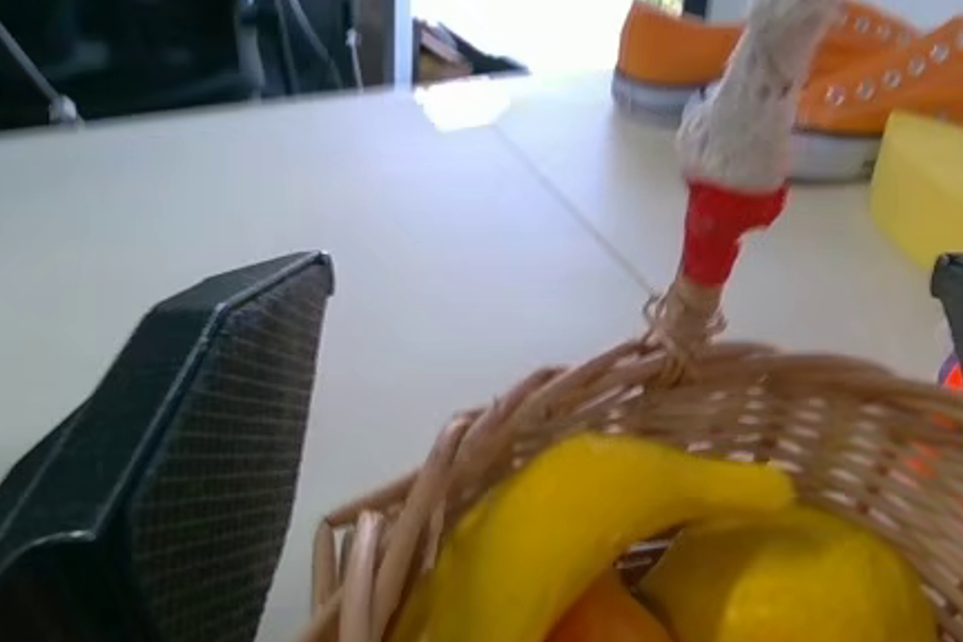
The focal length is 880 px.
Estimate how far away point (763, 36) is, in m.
0.168
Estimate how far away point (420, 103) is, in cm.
64.9
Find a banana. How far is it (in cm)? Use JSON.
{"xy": [560, 547], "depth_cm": 18.8}
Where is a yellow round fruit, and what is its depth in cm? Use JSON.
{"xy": [796, 600], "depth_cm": 21.3}
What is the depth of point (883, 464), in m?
0.235
